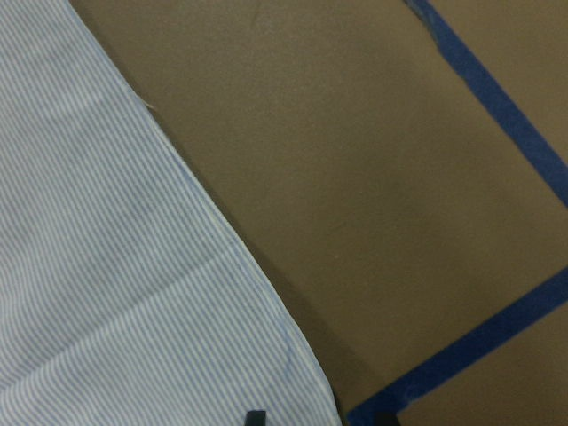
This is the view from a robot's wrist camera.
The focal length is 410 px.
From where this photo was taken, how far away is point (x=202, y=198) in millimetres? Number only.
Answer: 174
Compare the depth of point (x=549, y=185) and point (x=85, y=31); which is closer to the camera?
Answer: point (x=549, y=185)
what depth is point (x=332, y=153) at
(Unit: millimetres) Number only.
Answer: 171
